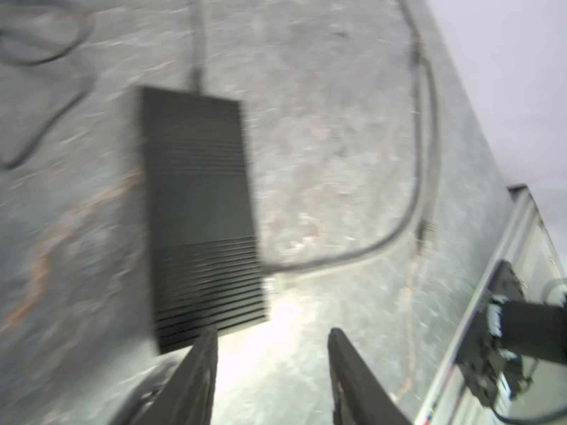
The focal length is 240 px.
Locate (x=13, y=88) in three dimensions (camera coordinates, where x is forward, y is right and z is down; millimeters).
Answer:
(122, -150, -65)

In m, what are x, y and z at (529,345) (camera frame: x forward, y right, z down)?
(0.302, 0.285, 0.145)

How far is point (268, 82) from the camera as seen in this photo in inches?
8.47

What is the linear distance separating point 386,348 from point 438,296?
0.345 ft

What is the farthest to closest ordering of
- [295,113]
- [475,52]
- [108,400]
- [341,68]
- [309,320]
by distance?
[475,52], [341,68], [295,113], [309,320], [108,400]

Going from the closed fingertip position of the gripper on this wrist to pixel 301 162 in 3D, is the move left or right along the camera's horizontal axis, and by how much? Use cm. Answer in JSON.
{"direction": "right", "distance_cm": 2.3}

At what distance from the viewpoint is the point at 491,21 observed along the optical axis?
416 mm

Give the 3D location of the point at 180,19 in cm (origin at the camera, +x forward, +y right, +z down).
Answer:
(18.0, -8.1, -14.1)

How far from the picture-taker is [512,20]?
0.412 meters

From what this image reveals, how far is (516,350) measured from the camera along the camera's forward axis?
316 millimetres

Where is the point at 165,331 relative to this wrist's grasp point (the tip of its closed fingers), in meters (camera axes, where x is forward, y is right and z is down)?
(0.026, -0.054, 0.008)

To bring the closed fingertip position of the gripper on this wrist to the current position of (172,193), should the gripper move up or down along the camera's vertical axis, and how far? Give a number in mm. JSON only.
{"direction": "up", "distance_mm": 60}

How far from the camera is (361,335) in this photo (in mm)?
224

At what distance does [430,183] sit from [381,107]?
114 mm

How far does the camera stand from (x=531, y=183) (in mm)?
505

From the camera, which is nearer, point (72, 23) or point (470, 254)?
point (72, 23)

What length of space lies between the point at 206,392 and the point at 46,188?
0.451 feet

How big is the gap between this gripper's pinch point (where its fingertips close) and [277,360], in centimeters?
9.9

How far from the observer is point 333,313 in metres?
0.212

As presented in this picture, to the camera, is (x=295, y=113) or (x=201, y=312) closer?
(x=201, y=312)

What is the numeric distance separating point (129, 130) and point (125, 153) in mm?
15

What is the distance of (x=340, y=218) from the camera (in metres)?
0.234

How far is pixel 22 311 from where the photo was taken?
4.40 inches

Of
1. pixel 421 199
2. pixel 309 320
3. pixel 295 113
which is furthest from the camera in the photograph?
pixel 421 199

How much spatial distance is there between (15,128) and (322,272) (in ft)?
0.730

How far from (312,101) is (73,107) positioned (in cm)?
19.2
